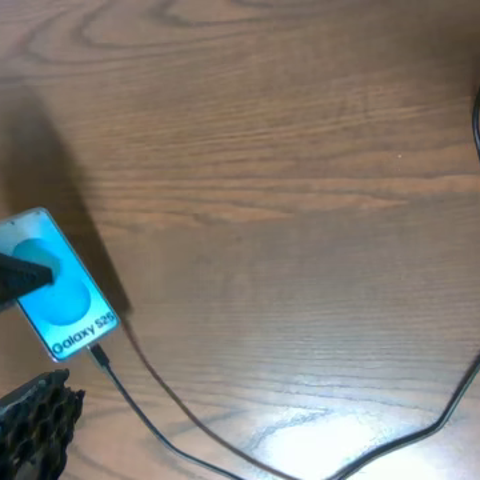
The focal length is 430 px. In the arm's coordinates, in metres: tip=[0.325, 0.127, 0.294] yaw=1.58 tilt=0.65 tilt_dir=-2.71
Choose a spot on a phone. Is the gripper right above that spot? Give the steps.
Phone: at (70, 314)
Where the gripper would land: (373, 330)
Offset right in the picture ≈ -0.278 m
Offset up in the picture ≈ 0.012 m
Picture right, in the arm's axes = (cos(yaw), sin(yaw)) = (cos(1.58), sin(1.58)) = (-0.009, 1.000)
Picture up, in the arm's axes = (-sin(yaw), cos(yaw)) = (-1.000, -0.009)
Move = offset right × picture right + offset up × picture up = -0.278 × (-0.009, 1.000) + 0.012 × (-1.000, -0.009) = (-0.009, -0.278) m
New position = tip + move = (0.325, 0.127) + (-0.009, -0.278) = (0.316, -0.151) m
Distance to move = √((-0.009)² + (-0.278)²) = 0.278 m
Lined up (within 0.02 m)? 0.278 ≥ 0.02, so no
